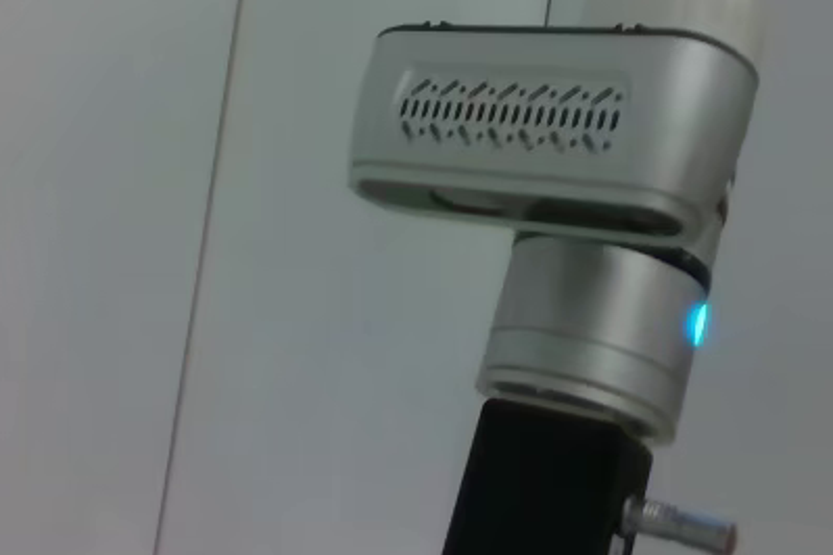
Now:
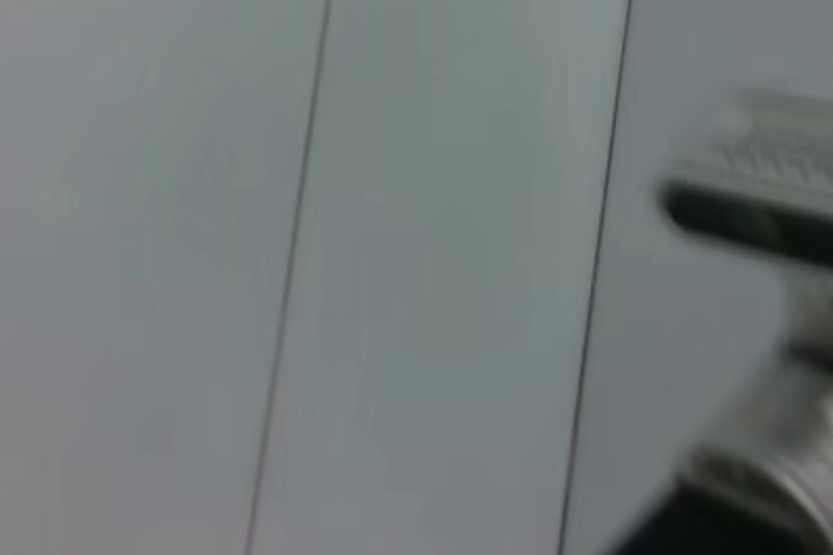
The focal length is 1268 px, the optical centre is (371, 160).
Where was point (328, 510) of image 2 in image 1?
[254, 428]
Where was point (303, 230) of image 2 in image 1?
[230, 153]
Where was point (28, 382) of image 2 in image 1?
out of view
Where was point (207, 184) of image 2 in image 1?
[131, 104]
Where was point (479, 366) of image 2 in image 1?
[406, 291]
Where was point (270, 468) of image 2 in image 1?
[195, 387]
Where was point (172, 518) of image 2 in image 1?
[95, 434]
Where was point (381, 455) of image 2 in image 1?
[307, 376]
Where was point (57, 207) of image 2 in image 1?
out of view
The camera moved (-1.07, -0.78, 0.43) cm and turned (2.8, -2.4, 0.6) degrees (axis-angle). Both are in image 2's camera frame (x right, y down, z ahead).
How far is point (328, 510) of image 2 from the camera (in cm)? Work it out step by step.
Same point in image 1: (254, 428)
Lens distortion: small
Corrected for the turn = (254, 428) rotated by (-2.8, 2.4, -0.6) degrees = (310, 494)
Disparity in x = 310 - 328 = -18 px
Pixels from centre = 310 - 371 = -61 px
Depth = (focal length * move right - pixels from centre * move ahead) / disparity = (1268 * (-1.07) - (-61) * 0.43) / (-18) = (-1356.76 - (-26.23)) / (-18) = -1330.53 / (-18) = 73.9 cm
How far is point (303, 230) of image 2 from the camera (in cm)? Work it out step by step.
Same point in image 1: (230, 153)
Lens distortion: small
Corrected for the turn = (230, 153) rotated by (-2.8, 2.4, -0.6) degrees = (284, 216)
Disparity in x = 284 - 303 = -19 px
Pixels from centre = 284 - 371 = -87 px
Depth = (focal length * move right - pixels from centre * move ahead) / disparity = (1268 * (-1.07) - (-87) * 0.43) / (-19) = (-1356.76 - (-37.41)) / (-19) = -1319.35 / (-19) = 69.4 cm
